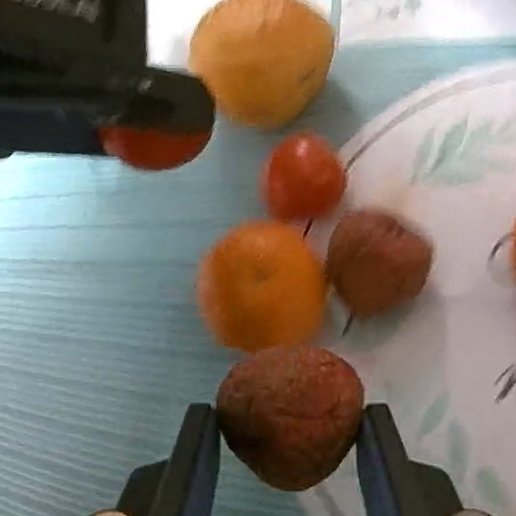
Prompt: From the camera's viewpoint, does the brown rough-skinned fruit at <289, 425> sit closer or farther than the small tomato at <304, 175>?
Response: closer

Prompt: So the gripper opens to 2 cm. Is the brown rough-skinned fruit at <289, 425> narrow enough for it?
Response: Nope

Prompt: If someone slid the small tomato at <304, 175> over to the brown rough-skinned fruit at <289, 425>, would it travel up or down in the frame?
Response: down

